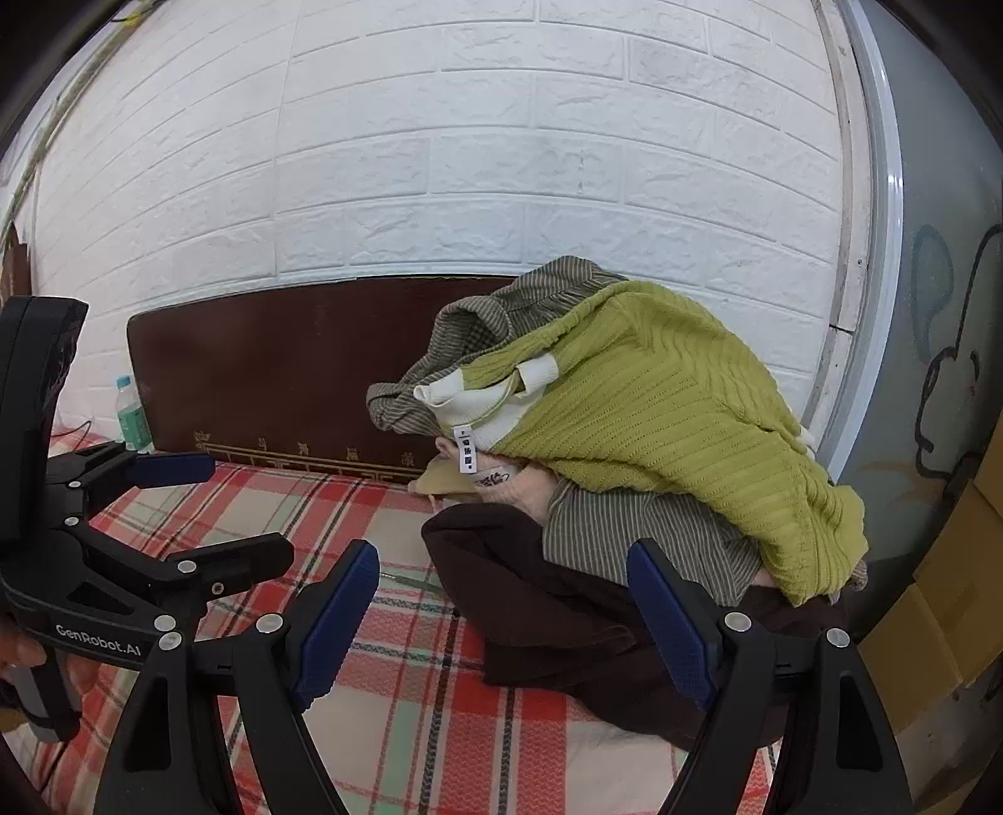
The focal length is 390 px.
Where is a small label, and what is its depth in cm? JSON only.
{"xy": [464, 434], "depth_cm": 29.2}
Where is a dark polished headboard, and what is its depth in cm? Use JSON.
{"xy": [259, 377], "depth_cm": 41.9}
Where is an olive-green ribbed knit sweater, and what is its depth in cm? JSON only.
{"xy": [656, 397], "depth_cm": 25.9}
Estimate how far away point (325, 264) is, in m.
0.388
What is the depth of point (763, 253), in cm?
32.8
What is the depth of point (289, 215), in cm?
36.1
